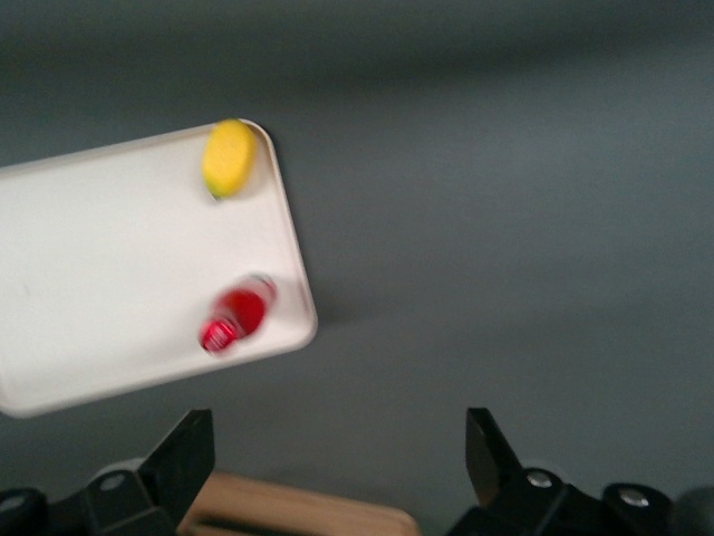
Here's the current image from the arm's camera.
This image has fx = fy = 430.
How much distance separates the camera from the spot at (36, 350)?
0.496 m.
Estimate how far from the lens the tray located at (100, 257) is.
0.483 m.
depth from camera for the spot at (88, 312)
0.492 m.
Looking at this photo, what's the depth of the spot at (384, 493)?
0.552 m.
